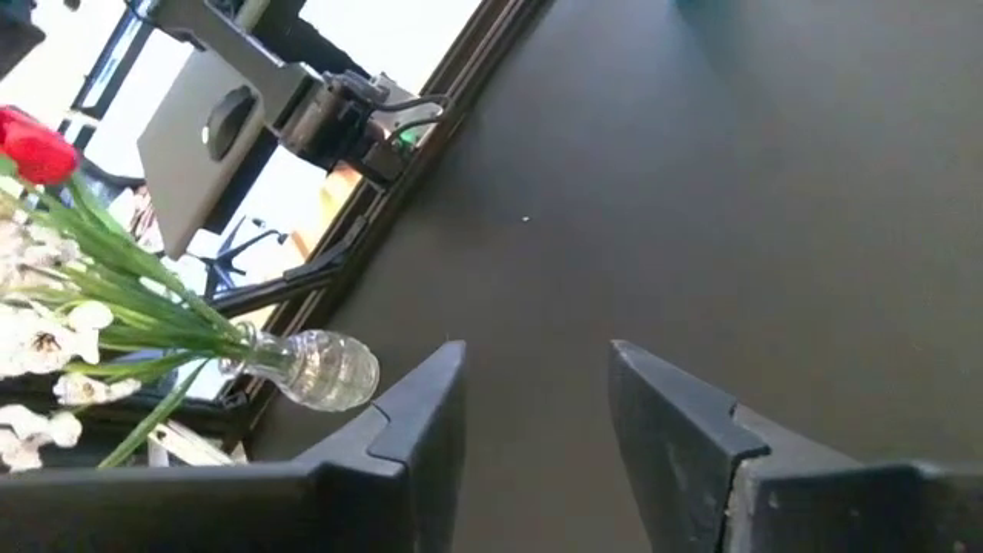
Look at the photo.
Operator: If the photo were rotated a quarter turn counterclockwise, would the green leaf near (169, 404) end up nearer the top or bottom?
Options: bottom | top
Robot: bottom
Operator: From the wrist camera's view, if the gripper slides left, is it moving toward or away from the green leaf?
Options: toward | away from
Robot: toward
